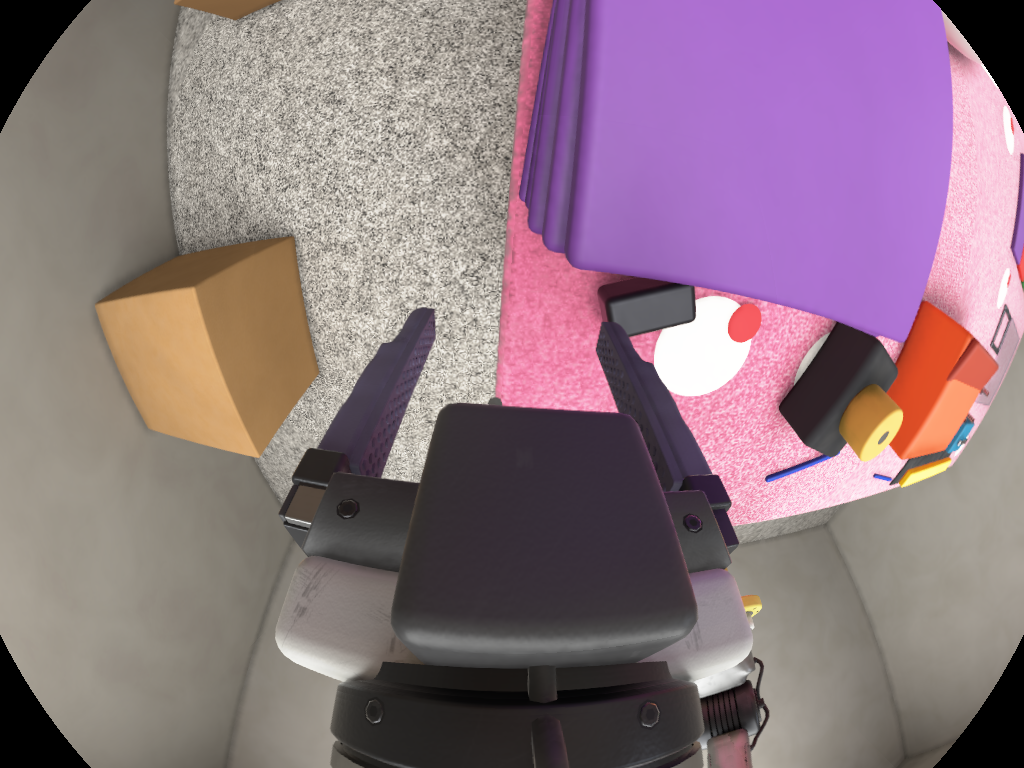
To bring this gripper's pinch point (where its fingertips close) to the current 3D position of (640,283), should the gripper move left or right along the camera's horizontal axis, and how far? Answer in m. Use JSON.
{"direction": "right", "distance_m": 0.077}

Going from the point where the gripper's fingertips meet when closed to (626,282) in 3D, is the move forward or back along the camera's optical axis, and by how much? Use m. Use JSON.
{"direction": "forward", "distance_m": 0.037}

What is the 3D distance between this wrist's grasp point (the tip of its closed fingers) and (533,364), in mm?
86

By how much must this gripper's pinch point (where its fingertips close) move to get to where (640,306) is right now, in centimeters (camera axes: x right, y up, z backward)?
(7.3, 1.9, -2.4)

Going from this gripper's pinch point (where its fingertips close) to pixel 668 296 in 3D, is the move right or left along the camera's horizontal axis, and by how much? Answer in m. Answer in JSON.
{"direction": "right", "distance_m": 0.091}

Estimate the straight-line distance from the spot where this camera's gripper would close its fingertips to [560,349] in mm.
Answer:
83

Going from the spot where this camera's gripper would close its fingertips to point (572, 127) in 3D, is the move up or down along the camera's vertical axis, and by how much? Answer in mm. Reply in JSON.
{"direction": "up", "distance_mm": 40}

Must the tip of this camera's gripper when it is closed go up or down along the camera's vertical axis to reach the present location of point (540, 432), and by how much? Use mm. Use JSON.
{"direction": "down", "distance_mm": 34}

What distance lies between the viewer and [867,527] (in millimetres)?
1538

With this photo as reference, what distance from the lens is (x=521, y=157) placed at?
17.0 centimetres

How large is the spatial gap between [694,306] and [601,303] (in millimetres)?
60

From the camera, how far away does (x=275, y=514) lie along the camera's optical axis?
64.53 inches

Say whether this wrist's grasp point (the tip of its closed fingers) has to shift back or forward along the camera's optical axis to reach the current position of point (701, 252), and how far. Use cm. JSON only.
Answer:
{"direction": "back", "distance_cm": 8.9}

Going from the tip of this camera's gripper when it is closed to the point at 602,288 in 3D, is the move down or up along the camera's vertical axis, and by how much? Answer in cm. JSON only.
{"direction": "up", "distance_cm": 3.3}

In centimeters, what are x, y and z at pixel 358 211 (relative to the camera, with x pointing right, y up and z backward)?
(-44.1, 49.6, -83.4)

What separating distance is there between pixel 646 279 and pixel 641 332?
0.034 meters

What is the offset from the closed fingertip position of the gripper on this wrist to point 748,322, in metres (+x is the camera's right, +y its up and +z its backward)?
(0.182, 0.021, -0.055)

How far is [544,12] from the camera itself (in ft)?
0.368

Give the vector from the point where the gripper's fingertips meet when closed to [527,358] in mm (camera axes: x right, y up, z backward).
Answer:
(8, -9, -81)

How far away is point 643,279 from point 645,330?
0.109 feet
